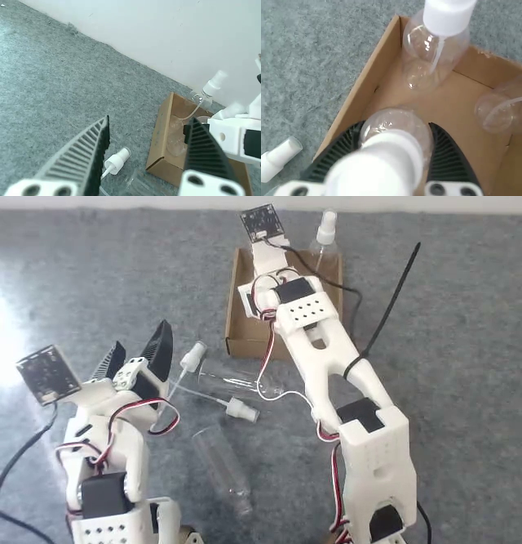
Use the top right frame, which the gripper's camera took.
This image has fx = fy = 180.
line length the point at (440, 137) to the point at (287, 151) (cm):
17
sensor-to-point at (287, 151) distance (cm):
20
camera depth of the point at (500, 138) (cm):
20
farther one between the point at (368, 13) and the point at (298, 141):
point at (368, 13)
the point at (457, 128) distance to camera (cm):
20
